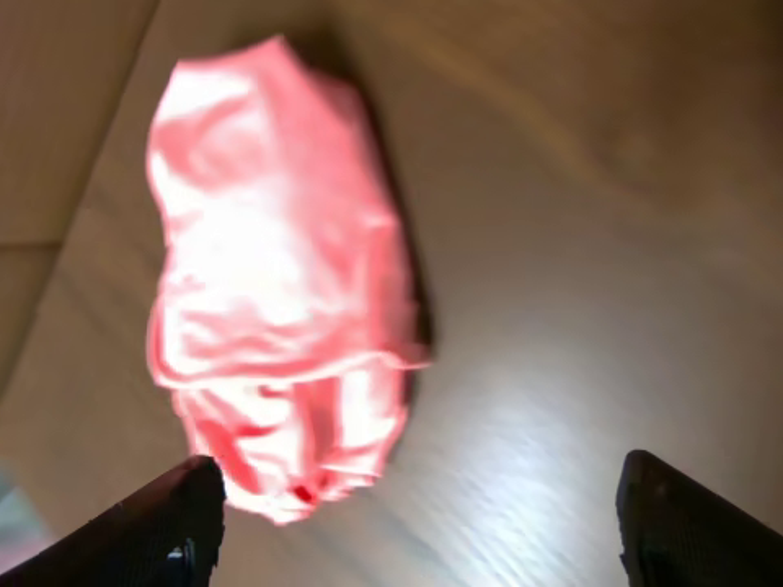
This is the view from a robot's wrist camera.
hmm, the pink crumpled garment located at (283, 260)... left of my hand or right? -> left
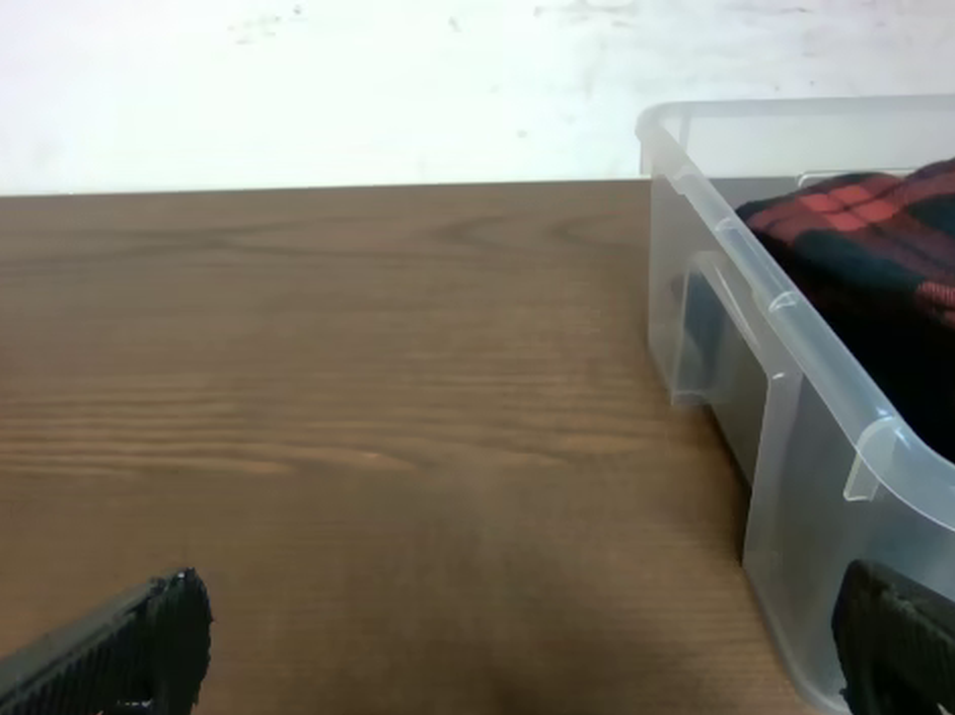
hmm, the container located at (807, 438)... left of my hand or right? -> right
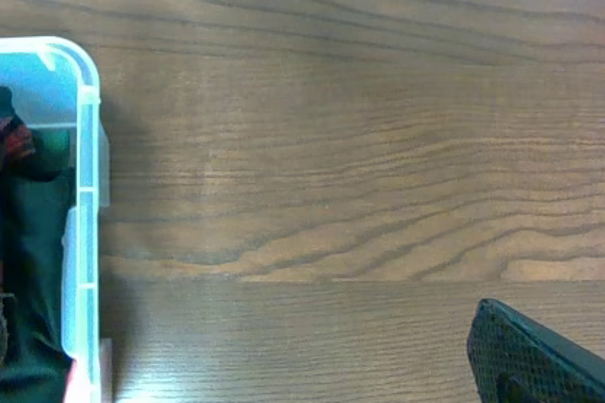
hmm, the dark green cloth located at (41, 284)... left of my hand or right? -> left
